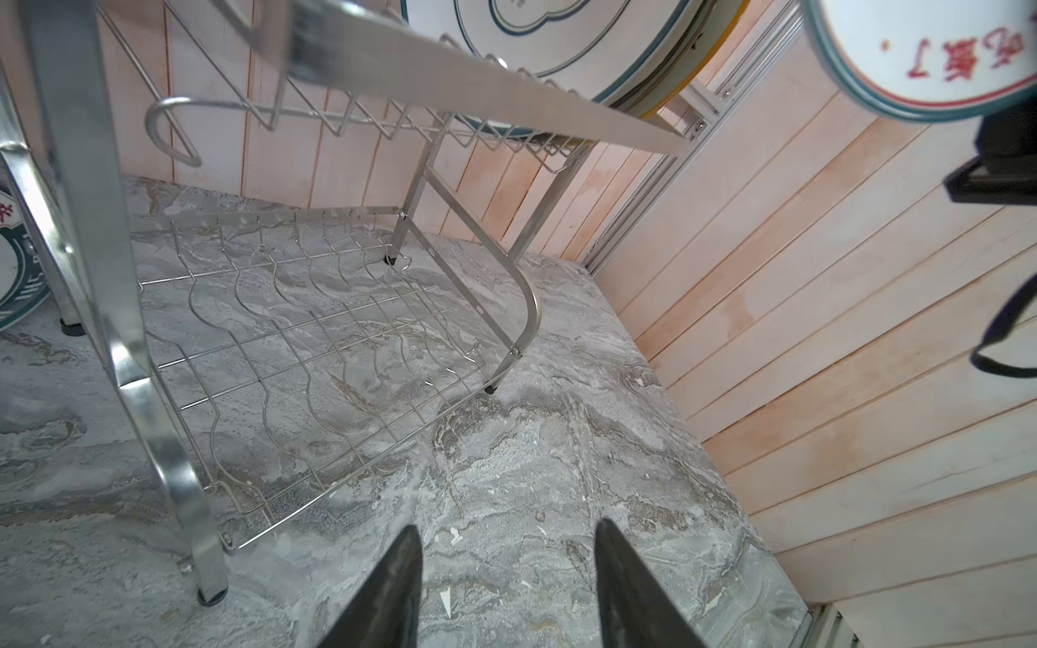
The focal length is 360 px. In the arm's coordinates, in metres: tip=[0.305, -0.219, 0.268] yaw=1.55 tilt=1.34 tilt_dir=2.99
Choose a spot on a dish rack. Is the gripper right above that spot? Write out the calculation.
Dish rack: pixel (78, 197)
Going straight down, the gripper lands: below the picture
Gap right in the picture ≈ -0.134 m
Gap up in the picture ≈ 0.062 m
Picture right, in the arm's axes = (cos(yaw), sin(yaw)) = (cos(1.55), sin(1.55)) = (0.021, 1.000)
Picture up, in the arm's axes = (-sin(yaw), cos(yaw)) = (-1.000, 0.021)
Move = gap right × picture right + gap up × picture up = -0.134 × (0.021, 1.000) + 0.062 × (-1.000, 0.021) = (-0.065, -0.133) m
Target = tip + move = (0.305, -0.219) + (-0.065, -0.133) = (0.240, -0.352) m
Distance to move = √((-0.065)² + (-0.133)²) = 0.148 m
Lined up (within 0.02 m)? 0.148 ≥ 0.02, so no
